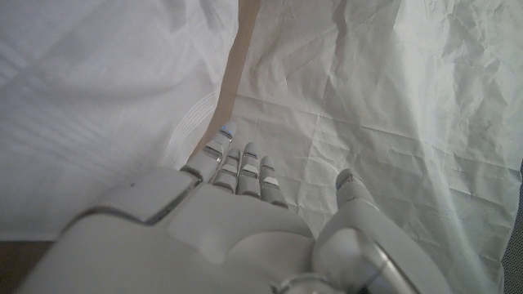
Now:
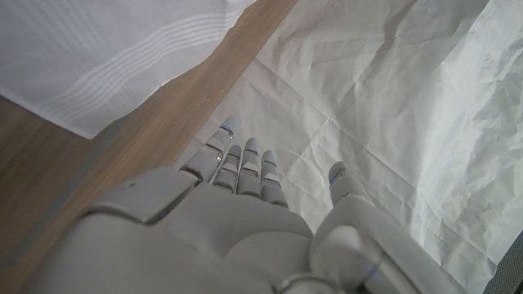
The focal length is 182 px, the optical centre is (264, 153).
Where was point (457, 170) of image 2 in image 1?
[447, 105]
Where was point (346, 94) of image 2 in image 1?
[325, 88]
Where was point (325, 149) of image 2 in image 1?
[327, 142]
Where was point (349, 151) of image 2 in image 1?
[348, 134]
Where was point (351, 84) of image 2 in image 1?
[326, 78]
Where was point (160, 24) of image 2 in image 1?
[176, 127]
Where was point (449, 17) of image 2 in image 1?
out of view
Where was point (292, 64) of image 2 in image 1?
[269, 84]
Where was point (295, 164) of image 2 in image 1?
[307, 166]
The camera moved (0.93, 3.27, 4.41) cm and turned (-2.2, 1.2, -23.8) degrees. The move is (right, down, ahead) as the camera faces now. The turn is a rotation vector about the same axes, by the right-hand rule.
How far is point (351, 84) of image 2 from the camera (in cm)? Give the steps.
In image 1: (326, 78)
Lens distortion: small, but non-square pixels can throw off triangulation
Depth ≈ 45.7 cm
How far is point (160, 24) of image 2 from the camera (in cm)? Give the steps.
In image 1: (176, 127)
Lens distortion: small, but non-square pixels can throw off triangulation
Depth ≈ 17.0 cm
